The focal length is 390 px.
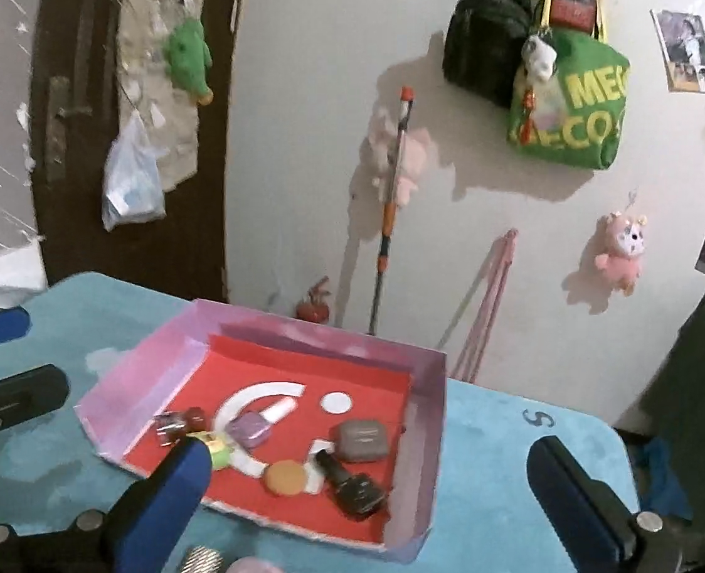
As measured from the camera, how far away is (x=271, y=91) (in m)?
1.231

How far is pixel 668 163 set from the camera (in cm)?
86.5

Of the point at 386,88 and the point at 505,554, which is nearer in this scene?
the point at 505,554

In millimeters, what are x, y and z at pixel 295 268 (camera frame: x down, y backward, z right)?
(-70, -1491, -223)

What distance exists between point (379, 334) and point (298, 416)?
109.5cm

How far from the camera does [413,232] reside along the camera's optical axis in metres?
1.272

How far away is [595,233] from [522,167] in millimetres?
320

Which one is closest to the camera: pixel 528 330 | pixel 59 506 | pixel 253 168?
pixel 59 506

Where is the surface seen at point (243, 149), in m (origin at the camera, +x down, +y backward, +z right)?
(-0.526, -1.362, -0.415)

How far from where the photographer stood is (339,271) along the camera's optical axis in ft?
4.687

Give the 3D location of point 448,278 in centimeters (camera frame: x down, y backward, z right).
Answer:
(-3.1, -129.2, 32.9)

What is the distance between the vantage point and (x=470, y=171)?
112.7cm

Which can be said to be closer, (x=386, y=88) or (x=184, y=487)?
(x=184, y=487)

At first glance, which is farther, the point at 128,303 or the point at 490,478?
the point at 128,303

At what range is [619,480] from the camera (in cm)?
32.5

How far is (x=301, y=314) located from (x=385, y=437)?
3.603 ft

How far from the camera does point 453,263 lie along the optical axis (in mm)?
1265

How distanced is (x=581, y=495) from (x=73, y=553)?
0.112 metres

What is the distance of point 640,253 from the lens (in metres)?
0.941

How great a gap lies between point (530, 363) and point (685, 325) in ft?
2.130

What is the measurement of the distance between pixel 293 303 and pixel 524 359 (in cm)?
93.1

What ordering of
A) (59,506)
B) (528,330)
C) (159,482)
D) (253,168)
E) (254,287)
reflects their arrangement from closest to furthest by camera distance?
(159,482) → (59,506) → (528,330) → (253,168) → (254,287)

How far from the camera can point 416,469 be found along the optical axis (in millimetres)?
343
